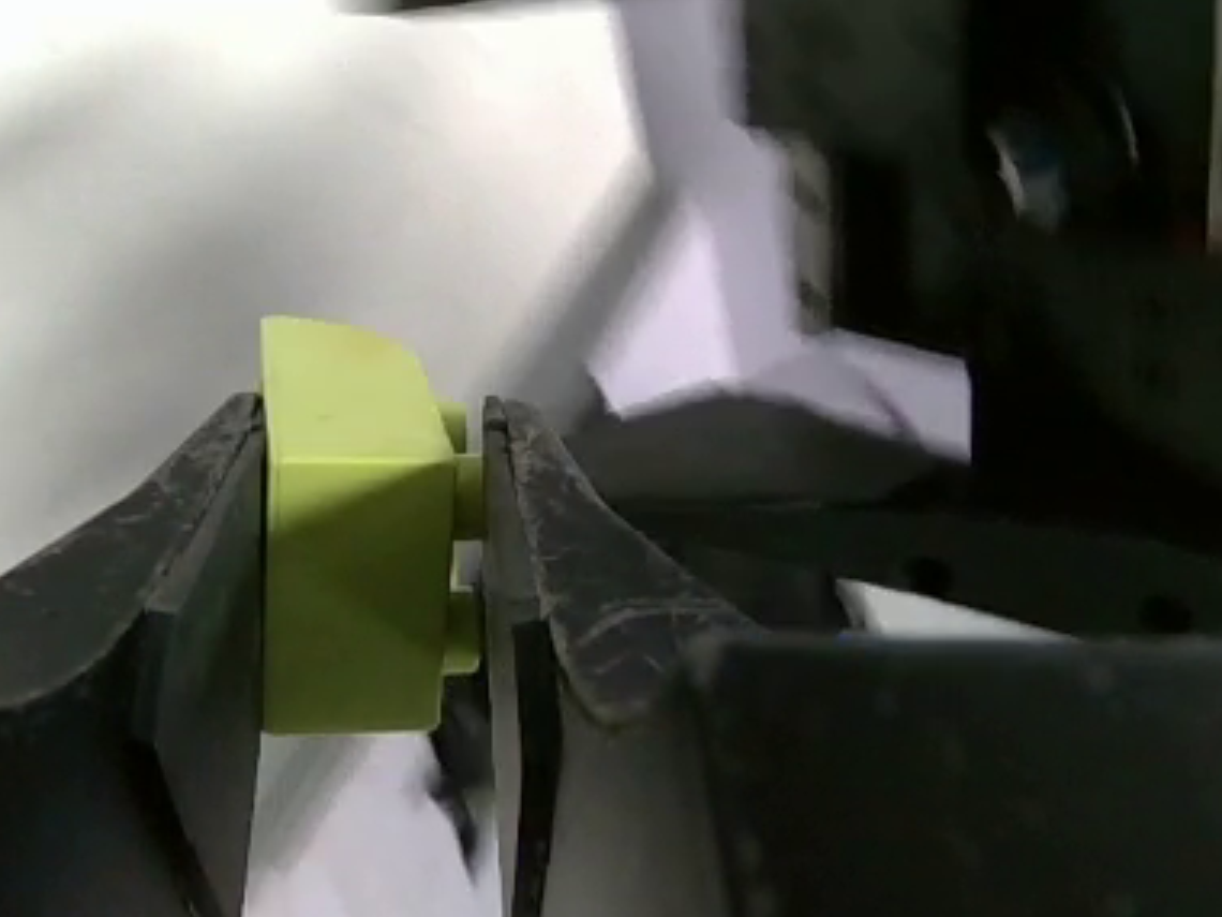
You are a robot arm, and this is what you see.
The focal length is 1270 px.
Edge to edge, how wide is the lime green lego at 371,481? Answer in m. 0.020
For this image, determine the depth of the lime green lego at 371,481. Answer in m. 0.115
